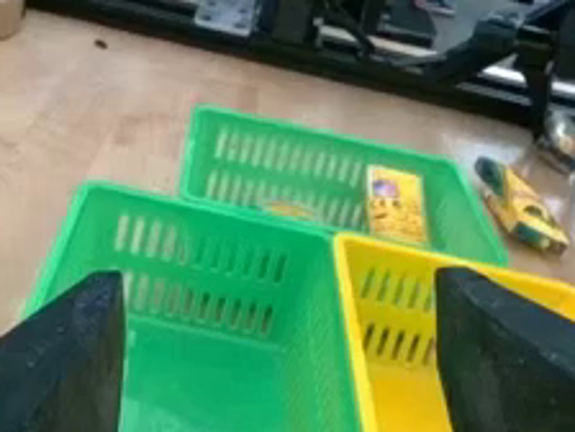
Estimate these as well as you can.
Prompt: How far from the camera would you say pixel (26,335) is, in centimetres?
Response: 8.3 cm

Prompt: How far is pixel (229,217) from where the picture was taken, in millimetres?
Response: 362 mm

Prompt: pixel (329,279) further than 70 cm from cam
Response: nope

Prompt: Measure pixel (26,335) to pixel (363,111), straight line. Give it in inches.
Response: 24.4 in

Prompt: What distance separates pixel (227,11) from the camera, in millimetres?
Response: 763 mm

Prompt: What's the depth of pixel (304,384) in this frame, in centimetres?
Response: 33.6 cm

